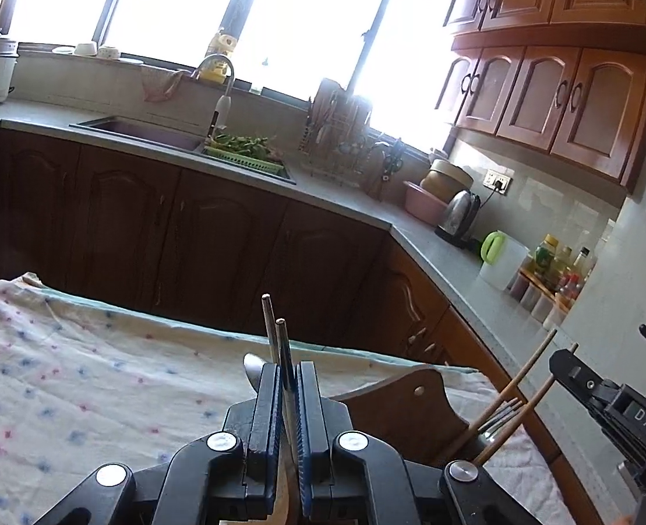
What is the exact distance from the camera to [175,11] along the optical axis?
4.444ft

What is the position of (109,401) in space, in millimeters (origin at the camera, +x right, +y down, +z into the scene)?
(-193, 127, 269)

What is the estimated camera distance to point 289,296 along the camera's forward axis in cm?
129.0

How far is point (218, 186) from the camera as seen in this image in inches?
41.86

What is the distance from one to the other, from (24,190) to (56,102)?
650 millimetres

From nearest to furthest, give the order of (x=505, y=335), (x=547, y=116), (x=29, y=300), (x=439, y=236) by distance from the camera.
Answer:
(x=29, y=300) < (x=505, y=335) < (x=547, y=116) < (x=439, y=236)

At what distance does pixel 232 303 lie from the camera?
1.260 m

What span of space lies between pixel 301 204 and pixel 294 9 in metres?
1.131

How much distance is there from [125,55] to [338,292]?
5.020 feet

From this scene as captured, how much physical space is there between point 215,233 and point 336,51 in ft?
3.834

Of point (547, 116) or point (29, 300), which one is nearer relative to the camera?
point (29, 300)

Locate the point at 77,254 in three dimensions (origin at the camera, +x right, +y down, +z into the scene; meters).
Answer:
(-0.852, -0.039, 1.045)

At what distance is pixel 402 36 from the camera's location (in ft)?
5.319

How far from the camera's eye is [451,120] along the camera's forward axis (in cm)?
147.0

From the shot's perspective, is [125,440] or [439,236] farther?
[439,236]

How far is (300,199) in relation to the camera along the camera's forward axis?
1.134 meters

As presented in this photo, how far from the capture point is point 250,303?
1.274 metres

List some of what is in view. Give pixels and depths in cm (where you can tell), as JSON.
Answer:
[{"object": "kettle", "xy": [462, 211], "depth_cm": 133.5}, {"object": "sink", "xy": [138, 129]}, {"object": "brown cabinets", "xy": [214, 237], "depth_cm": 113.5}, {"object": "dish rack", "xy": [336, 132], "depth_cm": 141.5}, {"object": "spoon bowl", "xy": [252, 365]}, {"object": "cloth-covered table", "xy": [39, 394], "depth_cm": 23.2}]
